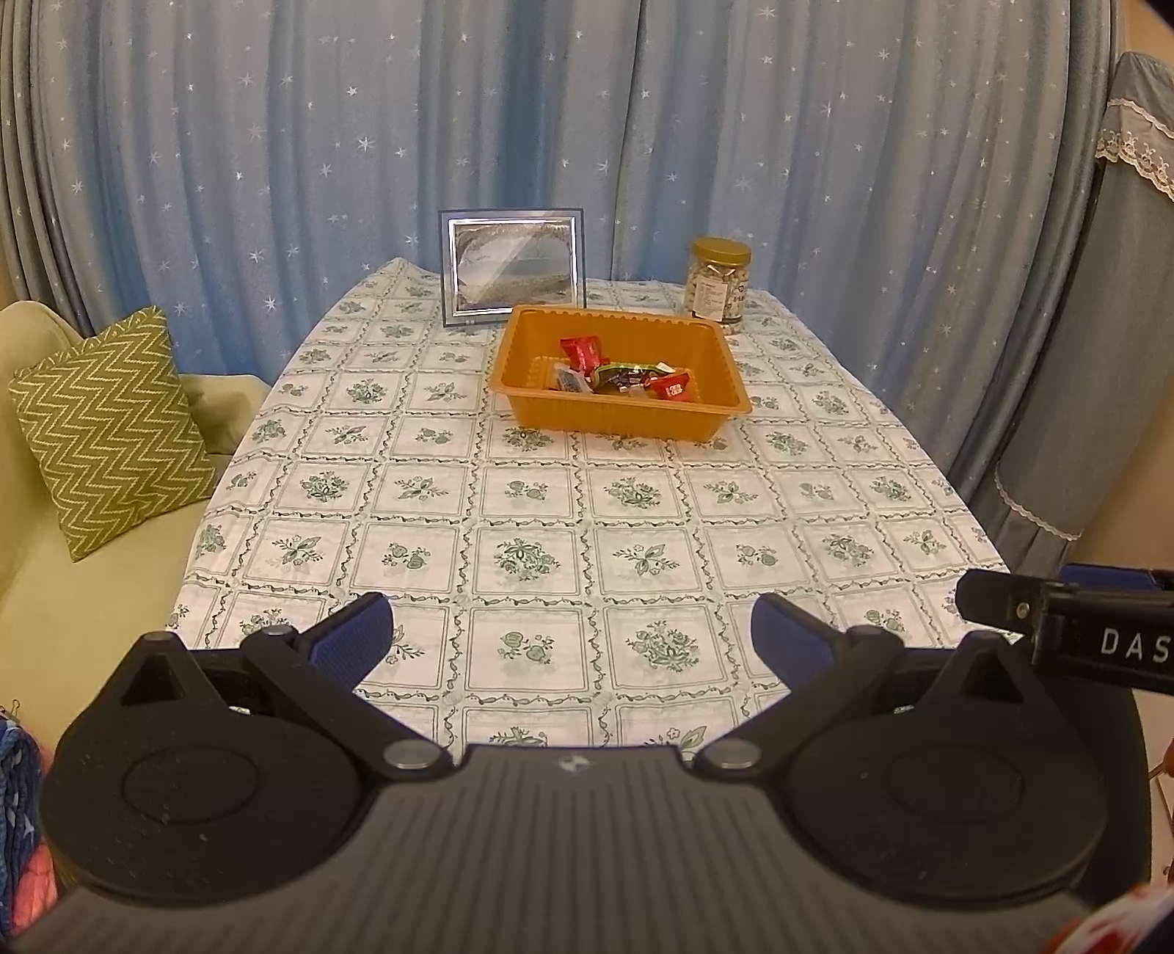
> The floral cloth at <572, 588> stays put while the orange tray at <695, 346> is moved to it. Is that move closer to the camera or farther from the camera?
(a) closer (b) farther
a
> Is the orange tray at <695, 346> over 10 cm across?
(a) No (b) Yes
b
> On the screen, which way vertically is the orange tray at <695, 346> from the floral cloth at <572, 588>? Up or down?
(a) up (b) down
a
